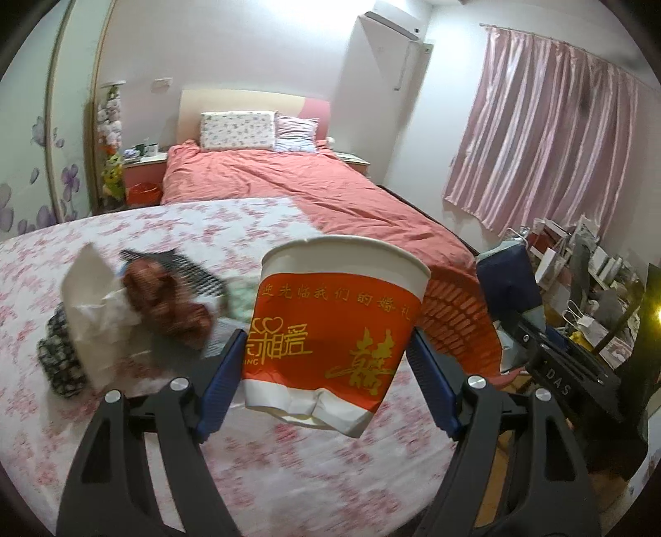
1. What's the camera depth reading for the salmon-pink duvet located at [341, 202]?
Maybe 1318 millimetres.
2. What is the distance between the camera and the pink floral cloth located at [283, 480]?
Maybe 140 millimetres.
3. Hey, how wide's the paper cup located at [338, 305]?
Around 65 millimetres, I'd say.
